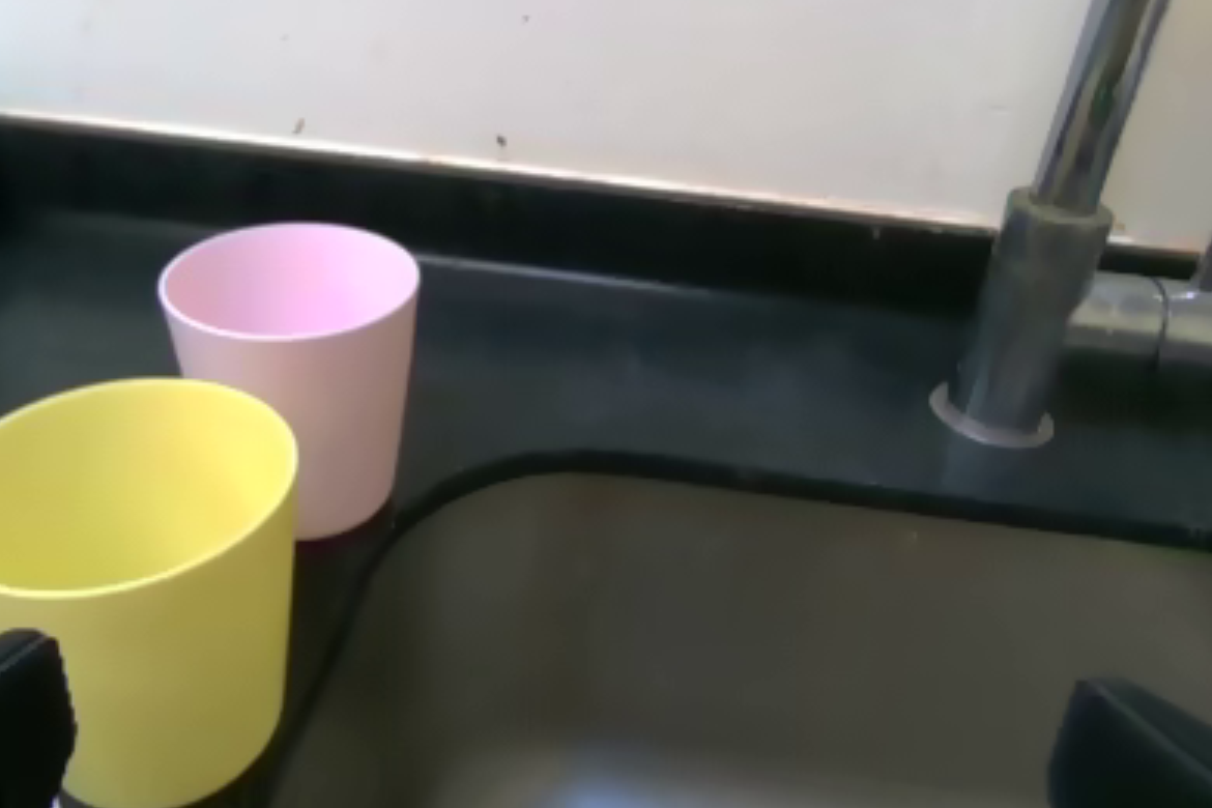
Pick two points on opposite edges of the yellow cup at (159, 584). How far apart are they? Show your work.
Real size ≈ 9.9 cm
Opposite edges: (57, 396), (254, 759)
Apparent size = √((254 - 57)² + (759 - 396)²) = 413 px
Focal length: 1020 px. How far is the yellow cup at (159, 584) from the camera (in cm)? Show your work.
Depth = focal length × real size / apparent size = 1020 × 9.9 / 413 = 24.5 cm
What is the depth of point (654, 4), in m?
0.441
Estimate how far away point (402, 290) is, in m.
0.316
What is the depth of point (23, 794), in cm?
8.9
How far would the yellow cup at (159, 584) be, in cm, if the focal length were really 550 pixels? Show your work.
Depth = focal length × real size / apparent size = 550 × 9.9 / 413 = 13.2 cm
